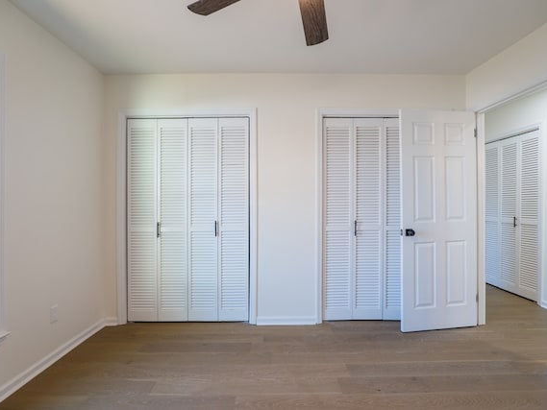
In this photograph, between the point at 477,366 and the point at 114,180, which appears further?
the point at 114,180

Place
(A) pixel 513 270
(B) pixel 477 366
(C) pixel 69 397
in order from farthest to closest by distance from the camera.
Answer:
1. (A) pixel 513 270
2. (B) pixel 477 366
3. (C) pixel 69 397

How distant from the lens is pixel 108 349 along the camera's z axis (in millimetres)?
2250

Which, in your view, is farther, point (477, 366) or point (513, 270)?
point (513, 270)

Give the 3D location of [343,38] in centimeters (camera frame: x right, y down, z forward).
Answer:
(54, -128, 212)

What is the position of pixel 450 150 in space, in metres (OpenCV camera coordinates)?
(1.65, -0.51, 2.58)

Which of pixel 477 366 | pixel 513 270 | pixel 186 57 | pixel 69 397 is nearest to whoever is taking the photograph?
pixel 69 397

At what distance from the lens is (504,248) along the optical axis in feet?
12.1

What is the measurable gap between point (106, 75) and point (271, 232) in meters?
2.24

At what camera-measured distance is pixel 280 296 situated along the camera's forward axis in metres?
2.69

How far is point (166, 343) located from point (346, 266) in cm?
178

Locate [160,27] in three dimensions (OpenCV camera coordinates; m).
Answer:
(-0.82, -1.28, 1.98)

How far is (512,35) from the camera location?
6.84 feet

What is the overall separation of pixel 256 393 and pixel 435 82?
10.2 feet

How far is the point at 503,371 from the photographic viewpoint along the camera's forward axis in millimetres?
1941

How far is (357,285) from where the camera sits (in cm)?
276

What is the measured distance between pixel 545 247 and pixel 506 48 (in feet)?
7.60

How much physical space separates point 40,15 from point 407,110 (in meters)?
2.91

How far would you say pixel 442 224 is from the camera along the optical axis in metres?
2.56

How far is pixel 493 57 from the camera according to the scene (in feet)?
7.86

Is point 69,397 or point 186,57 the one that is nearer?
point 69,397

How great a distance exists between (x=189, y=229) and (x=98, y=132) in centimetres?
127

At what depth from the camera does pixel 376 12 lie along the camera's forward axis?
6.02ft
